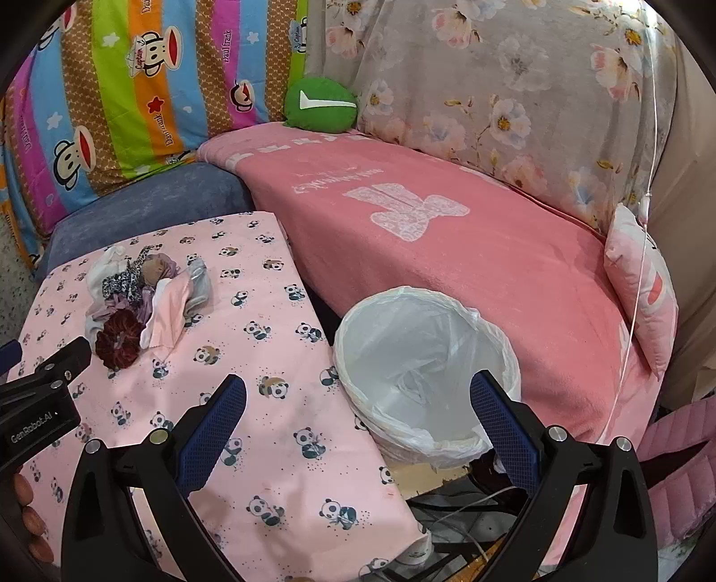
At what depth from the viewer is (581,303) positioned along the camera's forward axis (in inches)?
16.13

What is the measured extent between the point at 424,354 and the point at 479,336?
0.123 m

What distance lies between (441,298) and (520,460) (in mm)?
355

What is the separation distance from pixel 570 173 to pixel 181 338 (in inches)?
41.55

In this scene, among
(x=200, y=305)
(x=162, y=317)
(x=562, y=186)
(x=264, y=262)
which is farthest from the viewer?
(x=562, y=186)

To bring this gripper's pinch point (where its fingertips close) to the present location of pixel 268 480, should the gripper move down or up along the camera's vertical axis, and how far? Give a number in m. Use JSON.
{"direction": "down", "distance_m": 0.137}

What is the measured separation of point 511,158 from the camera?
749 millimetres

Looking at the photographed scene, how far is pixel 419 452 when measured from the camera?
0.241 meters

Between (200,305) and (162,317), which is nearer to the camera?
(162,317)

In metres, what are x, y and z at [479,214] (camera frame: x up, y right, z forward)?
(0.207, 0.288, 0.598)

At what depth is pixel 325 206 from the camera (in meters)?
0.534

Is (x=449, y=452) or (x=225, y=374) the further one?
(x=225, y=374)

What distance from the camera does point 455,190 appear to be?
69.3cm

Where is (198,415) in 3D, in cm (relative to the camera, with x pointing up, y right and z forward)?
(-3.9, -5.5, 7.8)

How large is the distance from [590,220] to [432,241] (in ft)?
2.180

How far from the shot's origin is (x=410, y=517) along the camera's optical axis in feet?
0.685

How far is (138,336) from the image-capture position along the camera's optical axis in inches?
10.82

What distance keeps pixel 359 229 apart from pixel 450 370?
11.63 inches

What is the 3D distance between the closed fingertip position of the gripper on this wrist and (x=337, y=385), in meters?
0.188

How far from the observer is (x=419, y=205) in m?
0.581

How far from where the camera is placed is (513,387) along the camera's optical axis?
0.978ft

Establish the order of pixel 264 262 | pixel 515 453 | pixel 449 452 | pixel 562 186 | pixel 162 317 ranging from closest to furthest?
pixel 515 453, pixel 449 452, pixel 162 317, pixel 264 262, pixel 562 186

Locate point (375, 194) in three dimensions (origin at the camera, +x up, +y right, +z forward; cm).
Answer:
(24.1, 3.6, 59.4)

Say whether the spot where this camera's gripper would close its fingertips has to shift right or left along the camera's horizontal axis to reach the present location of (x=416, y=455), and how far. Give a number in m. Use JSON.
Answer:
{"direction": "right", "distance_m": 0.057}

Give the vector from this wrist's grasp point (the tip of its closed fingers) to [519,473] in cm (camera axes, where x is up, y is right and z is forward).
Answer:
(-1.8, 5.0, -6.5)

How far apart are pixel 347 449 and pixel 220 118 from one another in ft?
3.916

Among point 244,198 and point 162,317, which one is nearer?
point 162,317
